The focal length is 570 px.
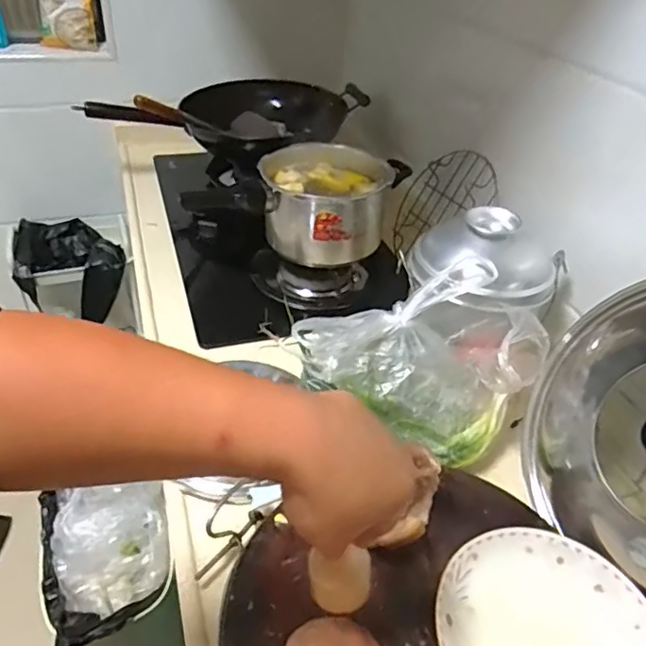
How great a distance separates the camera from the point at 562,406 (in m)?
0.672

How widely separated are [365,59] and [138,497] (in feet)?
4.391

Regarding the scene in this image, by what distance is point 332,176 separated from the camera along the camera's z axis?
1002mm

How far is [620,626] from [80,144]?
4.788 ft

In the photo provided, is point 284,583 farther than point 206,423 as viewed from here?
Yes

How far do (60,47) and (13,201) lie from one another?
0.417 meters

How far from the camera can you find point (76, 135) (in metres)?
1.407

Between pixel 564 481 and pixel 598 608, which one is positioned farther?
pixel 564 481

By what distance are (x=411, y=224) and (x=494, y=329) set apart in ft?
1.468

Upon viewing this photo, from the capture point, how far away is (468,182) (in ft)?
3.314

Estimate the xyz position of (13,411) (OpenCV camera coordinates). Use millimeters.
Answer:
(-152, 43, 280)

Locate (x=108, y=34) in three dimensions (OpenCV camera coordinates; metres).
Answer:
(-0.509, -0.684, 1.353)

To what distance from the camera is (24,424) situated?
11.16 inches

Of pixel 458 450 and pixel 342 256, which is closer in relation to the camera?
pixel 458 450

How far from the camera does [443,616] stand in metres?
0.506

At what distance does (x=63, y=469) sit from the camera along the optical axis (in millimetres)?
300

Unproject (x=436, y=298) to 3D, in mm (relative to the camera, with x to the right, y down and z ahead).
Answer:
(138, -29, 694)

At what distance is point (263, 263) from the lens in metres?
1.071

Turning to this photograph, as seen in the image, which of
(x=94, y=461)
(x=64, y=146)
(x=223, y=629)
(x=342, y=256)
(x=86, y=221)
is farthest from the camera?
(x=86, y=221)

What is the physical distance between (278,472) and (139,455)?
0.076m

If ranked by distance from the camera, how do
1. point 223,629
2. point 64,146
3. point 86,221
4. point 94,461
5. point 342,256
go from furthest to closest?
point 86,221 → point 64,146 → point 342,256 → point 223,629 → point 94,461

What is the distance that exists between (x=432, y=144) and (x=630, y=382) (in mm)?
1212

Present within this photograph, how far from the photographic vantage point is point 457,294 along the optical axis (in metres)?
0.687
